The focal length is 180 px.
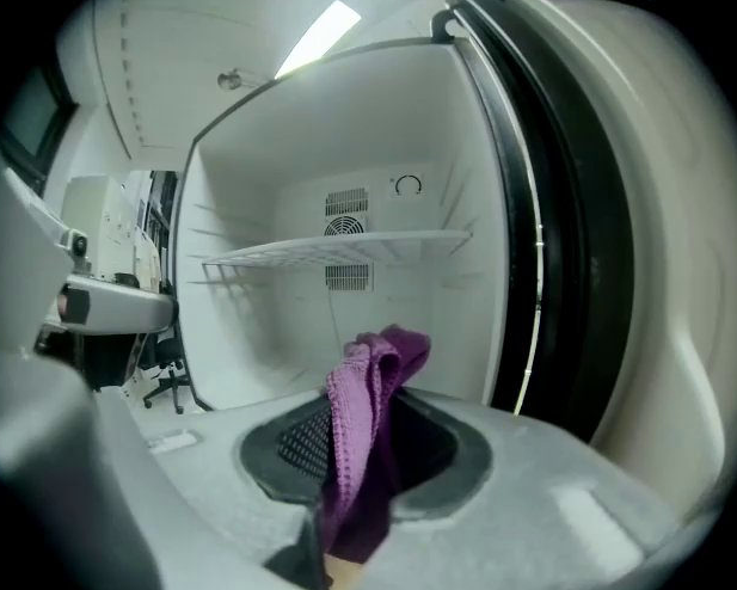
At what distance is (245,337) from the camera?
0.305 metres

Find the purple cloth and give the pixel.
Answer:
(366,403)

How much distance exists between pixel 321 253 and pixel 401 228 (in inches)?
6.24

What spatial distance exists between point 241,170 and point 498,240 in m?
0.412

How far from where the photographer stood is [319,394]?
84mm

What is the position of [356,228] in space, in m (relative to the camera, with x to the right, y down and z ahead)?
(-0.022, -0.122, 0.321)

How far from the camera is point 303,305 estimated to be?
37.1 centimetres

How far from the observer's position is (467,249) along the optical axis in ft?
0.489

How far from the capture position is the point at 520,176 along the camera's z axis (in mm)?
77

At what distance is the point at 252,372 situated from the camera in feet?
0.968

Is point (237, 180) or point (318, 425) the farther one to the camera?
point (237, 180)

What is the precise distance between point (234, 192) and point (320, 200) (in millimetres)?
168

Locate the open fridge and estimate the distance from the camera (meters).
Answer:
(274, 312), 0.381 meters

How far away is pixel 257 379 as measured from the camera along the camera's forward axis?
0.276 meters

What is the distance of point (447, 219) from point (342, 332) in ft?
0.888

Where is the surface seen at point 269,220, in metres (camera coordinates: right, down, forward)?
(-0.220, -0.166, 0.356)

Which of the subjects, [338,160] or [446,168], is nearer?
[446,168]

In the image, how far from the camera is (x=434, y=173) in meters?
0.273

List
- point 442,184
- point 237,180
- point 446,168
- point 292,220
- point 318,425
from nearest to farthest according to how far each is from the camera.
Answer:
point 318,425
point 446,168
point 442,184
point 237,180
point 292,220
